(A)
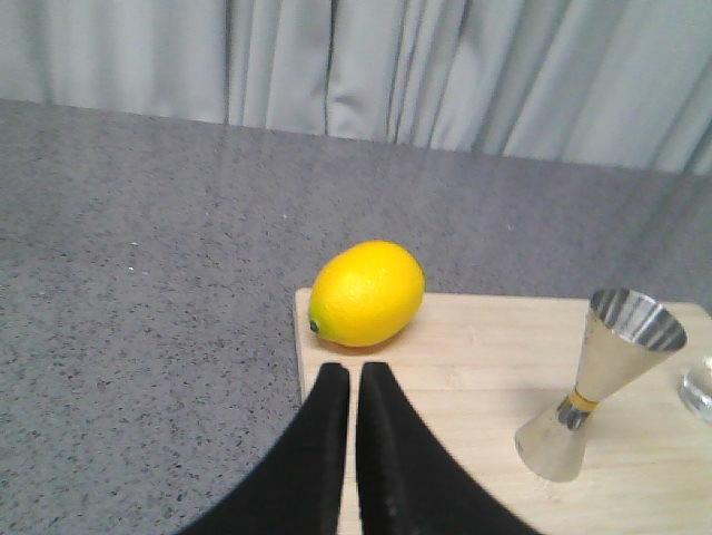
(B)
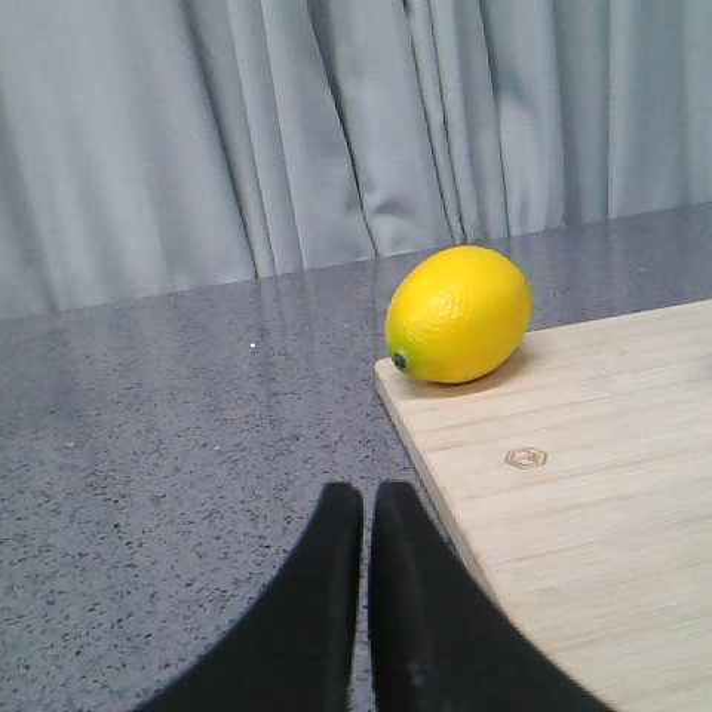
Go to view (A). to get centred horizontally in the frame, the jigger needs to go left.
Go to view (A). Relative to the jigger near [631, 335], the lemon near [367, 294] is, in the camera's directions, 0.14 m to the left, 0.02 m up and 0.06 m forward.
